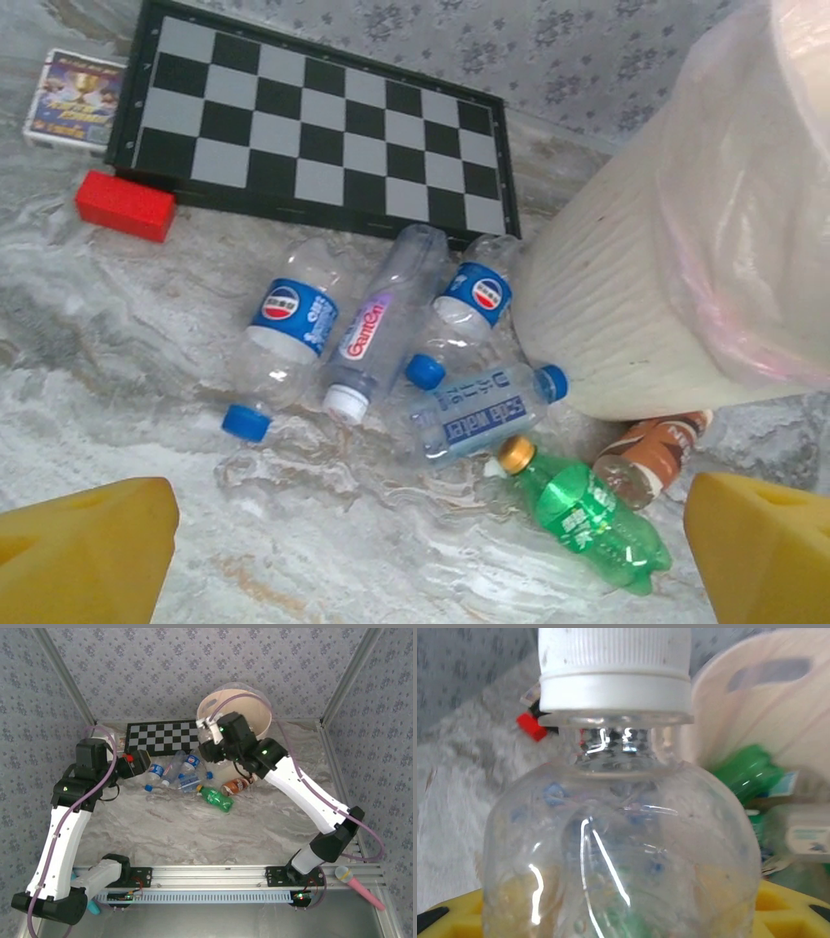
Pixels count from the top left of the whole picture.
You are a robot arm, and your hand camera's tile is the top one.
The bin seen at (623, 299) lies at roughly 14.4 inches from the camera.
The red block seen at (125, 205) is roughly 1.5 inches across.
